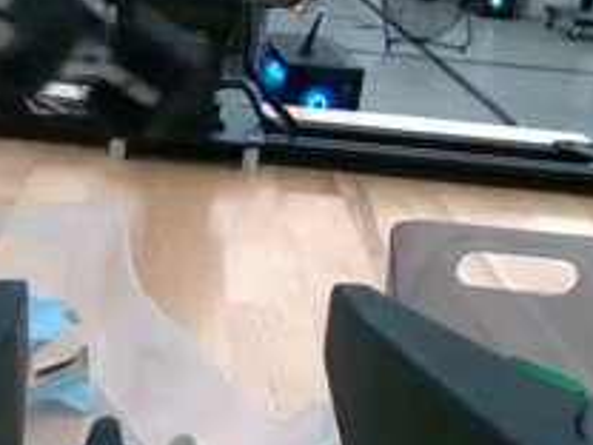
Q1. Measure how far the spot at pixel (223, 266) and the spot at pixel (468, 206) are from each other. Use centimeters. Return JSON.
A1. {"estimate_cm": 24.1}

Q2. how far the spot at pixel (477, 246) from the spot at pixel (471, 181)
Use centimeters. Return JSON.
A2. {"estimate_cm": 34.2}

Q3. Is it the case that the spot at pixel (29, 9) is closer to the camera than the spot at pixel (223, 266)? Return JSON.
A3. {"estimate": true}

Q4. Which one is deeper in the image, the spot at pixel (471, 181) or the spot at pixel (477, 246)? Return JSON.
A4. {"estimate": "spot at pixel (471, 181)"}

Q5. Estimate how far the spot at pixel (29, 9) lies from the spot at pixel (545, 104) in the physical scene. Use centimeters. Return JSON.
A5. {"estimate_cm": 359.8}

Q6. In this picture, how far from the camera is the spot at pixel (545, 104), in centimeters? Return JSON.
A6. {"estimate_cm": 379.3}

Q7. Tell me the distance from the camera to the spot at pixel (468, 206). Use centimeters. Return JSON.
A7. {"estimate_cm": 74.1}

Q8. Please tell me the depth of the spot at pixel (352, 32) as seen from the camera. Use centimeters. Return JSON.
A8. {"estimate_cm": 427.2}

